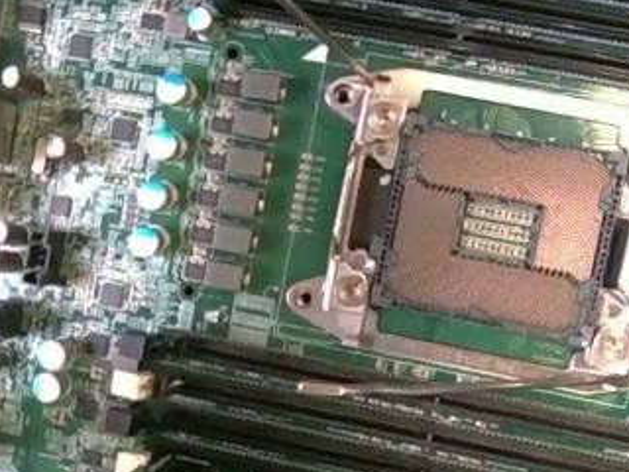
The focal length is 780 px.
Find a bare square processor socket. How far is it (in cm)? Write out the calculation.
Pixel: (490, 227)
Endpoints: (391, 212), (608, 248)
Span in the image = √((608 - 391)² + (248 - 212)²) = 220 px
Actual span ≈ 5.8 cm
Depth = focal length · actual span / span in the image = 780 · 5.8 / 220 = 20.6 cm
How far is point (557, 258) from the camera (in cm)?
20.5
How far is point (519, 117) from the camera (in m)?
0.207
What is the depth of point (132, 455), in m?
0.200
